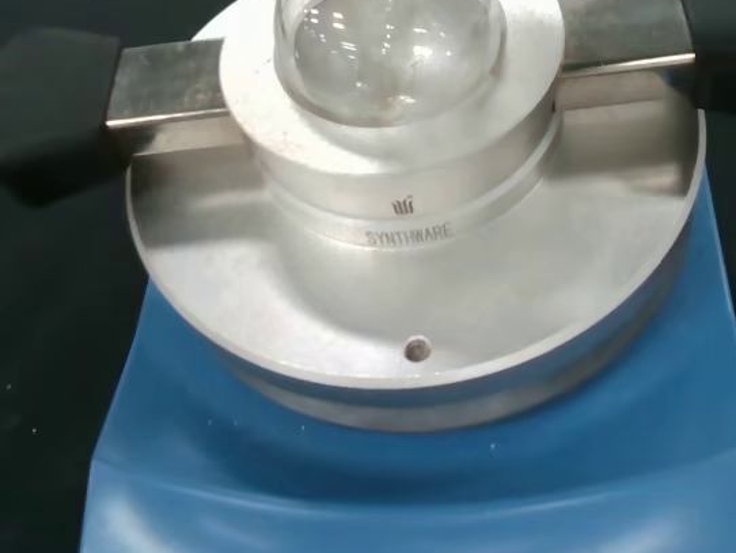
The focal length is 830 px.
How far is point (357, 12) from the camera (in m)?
0.17
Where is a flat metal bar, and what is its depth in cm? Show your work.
Location: (618, 26)
Endpoints: (565, 53), (689, 37)
Size in the image = √((689 − 565)² + (53 − 37)²) = 125 px
True size ≈ 2.7 cm
Distance = focal length × true size ÷ size in the image = 830 × 2.7 ÷ 125 = 17.9 cm
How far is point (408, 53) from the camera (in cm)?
17.0
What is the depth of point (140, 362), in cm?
21.9
